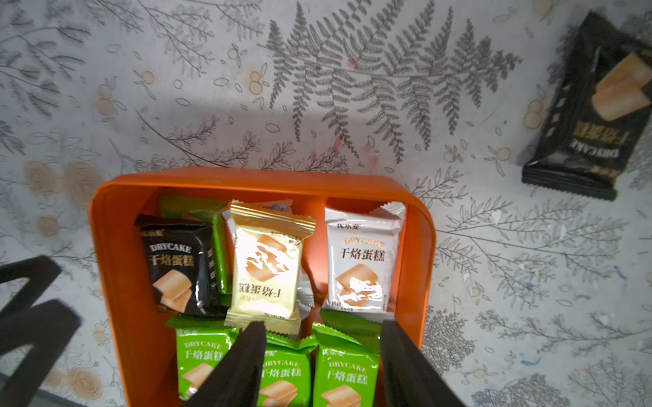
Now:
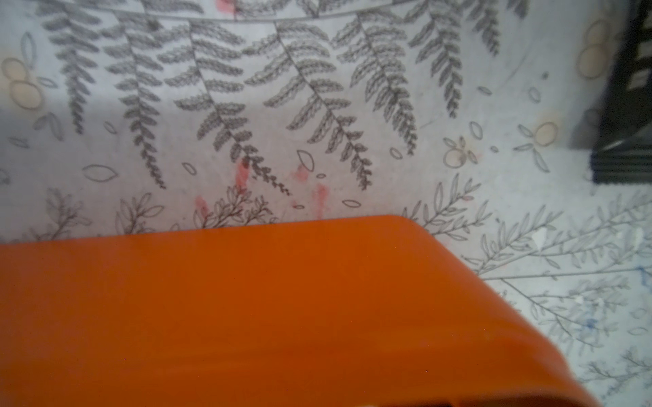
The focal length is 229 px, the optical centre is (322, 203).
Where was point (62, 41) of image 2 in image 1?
[278, 68]
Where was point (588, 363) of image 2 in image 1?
[526, 318]
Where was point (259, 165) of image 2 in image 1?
[347, 139]
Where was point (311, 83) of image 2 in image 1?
[381, 105]
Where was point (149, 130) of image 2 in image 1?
[301, 112]
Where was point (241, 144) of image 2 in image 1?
[341, 127]
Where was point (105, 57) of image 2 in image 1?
[293, 77]
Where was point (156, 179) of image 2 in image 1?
[296, 136]
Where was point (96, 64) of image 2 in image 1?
[288, 79]
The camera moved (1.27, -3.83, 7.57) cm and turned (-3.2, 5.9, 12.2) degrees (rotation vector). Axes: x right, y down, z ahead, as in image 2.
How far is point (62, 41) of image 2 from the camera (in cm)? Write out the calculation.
Match in image 1: (278, 68)
Lens distortion: small, but non-square pixels can throw off triangulation
Depth by eye ≈ 6.5 cm
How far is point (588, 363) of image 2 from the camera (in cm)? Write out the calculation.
Match in image 1: (526, 318)
Lens distortion: small, but non-square pixels can throw off triangulation
Depth by eye ≈ 11.6 cm
